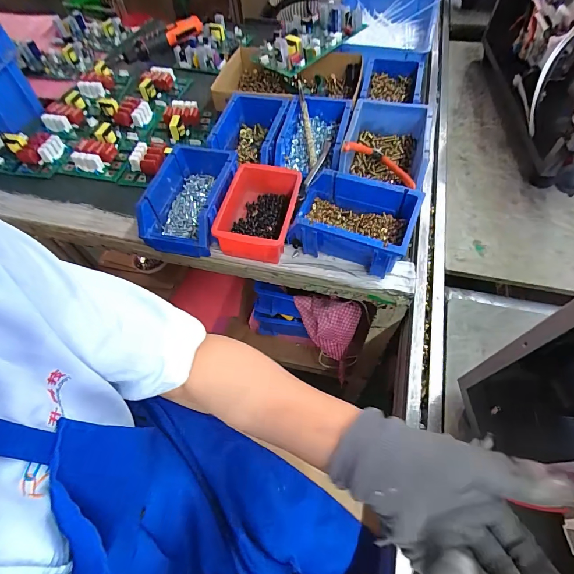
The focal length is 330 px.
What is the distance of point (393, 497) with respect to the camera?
22.6 cm

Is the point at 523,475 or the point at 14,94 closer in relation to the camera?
the point at 523,475

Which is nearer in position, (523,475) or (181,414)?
(523,475)

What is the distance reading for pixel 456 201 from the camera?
1.824 ft

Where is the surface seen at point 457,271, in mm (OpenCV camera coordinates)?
(248, -23, 485)

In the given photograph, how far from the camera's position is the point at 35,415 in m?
0.21

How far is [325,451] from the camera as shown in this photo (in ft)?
0.85

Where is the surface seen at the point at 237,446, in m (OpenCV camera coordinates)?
(-0.064, 0.204, 0.426)

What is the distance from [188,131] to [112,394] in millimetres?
536

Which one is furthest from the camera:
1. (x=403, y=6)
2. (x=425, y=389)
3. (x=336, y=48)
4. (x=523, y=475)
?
(x=403, y=6)

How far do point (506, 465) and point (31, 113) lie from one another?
3.270 feet

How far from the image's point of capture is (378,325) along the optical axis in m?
0.51

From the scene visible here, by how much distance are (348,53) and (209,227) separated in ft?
1.54

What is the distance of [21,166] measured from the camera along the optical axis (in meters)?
0.59

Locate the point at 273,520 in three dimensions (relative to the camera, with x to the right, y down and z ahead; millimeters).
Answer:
(-16, 282, 401)

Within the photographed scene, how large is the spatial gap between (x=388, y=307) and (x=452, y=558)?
1.005 ft

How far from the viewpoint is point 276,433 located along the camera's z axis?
28.7 cm

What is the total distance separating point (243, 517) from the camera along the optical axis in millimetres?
400

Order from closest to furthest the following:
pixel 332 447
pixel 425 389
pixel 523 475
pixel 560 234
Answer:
1. pixel 523 475
2. pixel 332 447
3. pixel 425 389
4. pixel 560 234

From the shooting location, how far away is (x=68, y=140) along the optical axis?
2.131 feet

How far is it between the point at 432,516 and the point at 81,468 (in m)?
0.25

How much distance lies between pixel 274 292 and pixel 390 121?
35.2cm
